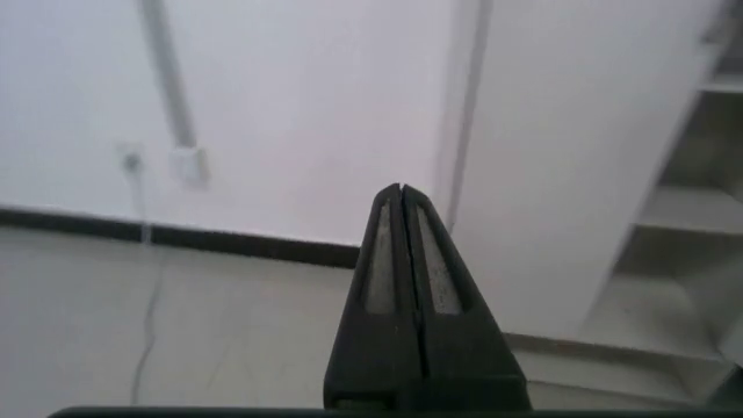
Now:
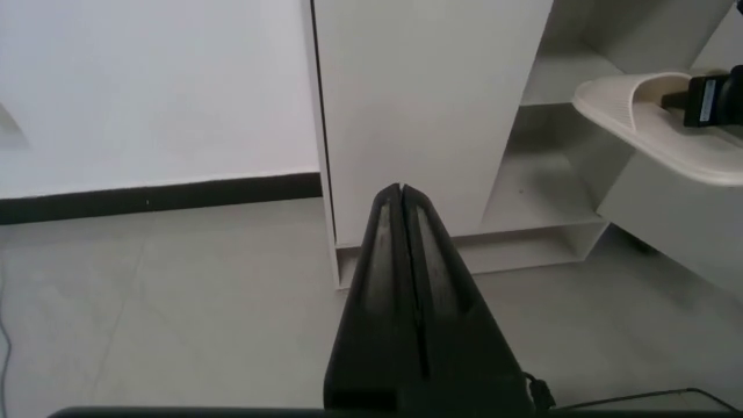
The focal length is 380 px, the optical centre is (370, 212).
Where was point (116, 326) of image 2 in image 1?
[232, 349]
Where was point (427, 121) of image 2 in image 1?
[548, 226]
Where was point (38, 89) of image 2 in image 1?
[235, 151]
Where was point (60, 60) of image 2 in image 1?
[257, 134]
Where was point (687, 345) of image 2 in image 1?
out of view
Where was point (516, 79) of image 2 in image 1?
[637, 203]
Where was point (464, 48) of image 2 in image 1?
[592, 171]
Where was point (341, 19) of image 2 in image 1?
[494, 137]
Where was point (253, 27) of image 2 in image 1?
[404, 128]
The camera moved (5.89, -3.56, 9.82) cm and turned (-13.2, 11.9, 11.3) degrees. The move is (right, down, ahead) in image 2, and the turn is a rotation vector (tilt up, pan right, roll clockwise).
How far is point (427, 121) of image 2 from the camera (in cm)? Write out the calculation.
Match in image 1: (548, 226)
Lens distortion: small
With the camera's turn undone = (548, 226) rotated by (13.2, -11.9, -11.3) degrees = (454, 113)
Shift in x = 454 − 427 = 27 px
Pixels from centre = 454 − 370 = 84 px
Depth = (focal length × move right − pixels from centre × move ahead) ÷ shift = (380 × 5.89 − 84 × 9.82) ÷ 27 = (2238.2 − 824.88) ÷ 27 = 1413.32 ÷ 27 = 52.3 cm
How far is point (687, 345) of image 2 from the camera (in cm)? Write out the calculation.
Match in image 1: out of view, so can't triangulate
Depth by eye ≈ 76.5 cm
